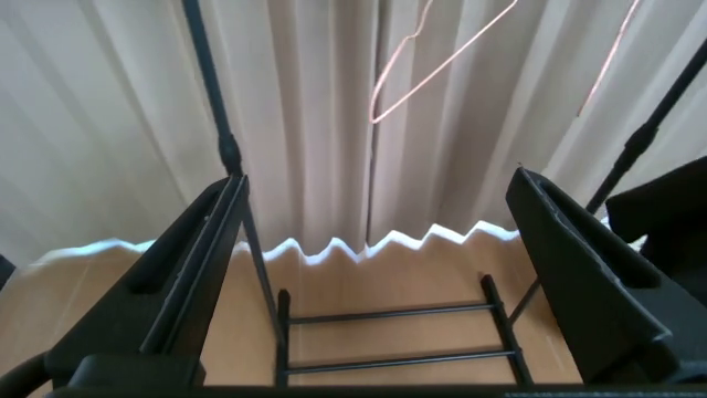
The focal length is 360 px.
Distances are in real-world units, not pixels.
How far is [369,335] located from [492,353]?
40.1 cm

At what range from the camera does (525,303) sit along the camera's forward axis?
1.092 metres

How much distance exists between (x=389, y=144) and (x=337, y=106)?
0.642ft

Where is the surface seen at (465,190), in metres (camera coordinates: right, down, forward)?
(0.428, -0.026, 1.330)

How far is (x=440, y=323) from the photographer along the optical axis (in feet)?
4.136

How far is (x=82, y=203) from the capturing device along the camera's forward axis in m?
1.233

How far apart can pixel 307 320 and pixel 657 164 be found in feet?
4.554

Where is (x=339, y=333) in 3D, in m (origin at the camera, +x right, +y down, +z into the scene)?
(-0.030, 0.461, 1.237)

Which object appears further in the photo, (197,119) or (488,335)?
(488,335)

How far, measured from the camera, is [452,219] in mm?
1461

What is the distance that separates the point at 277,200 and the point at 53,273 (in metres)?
0.954

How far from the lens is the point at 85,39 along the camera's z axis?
2.713 feet

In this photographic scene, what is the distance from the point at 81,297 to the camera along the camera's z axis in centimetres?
134.0

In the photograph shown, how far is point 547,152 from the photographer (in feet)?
3.976

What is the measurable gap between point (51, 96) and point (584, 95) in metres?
1.451

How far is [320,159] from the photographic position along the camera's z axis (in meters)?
1.137

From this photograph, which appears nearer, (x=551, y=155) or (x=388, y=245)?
(x=551, y=155)

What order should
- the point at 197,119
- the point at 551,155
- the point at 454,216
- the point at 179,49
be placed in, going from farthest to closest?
the point at 454,216 → the point at 551,155 → the point at 197,119 → the point at 179,49

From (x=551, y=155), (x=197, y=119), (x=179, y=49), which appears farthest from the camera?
(x=551, y=155)

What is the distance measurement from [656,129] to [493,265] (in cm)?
88.8

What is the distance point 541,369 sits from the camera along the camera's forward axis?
3.777 ft

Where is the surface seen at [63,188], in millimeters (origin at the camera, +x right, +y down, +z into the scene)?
(-919, -29, 1171)
